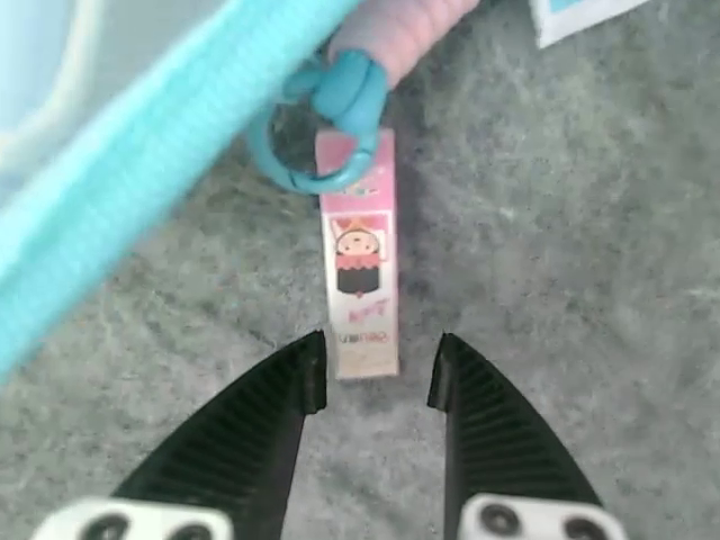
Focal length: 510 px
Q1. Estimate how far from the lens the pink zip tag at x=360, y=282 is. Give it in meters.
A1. 0.123 meters.

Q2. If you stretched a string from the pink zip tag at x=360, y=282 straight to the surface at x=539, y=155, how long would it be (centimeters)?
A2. 5.8 centimeters.

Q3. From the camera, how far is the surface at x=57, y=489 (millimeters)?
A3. 149 millimeters.

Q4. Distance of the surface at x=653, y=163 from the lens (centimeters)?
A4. 13.5 centimeters.

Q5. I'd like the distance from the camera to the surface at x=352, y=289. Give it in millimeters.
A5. 123 millimeters.

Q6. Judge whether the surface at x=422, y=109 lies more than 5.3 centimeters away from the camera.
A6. Yes.

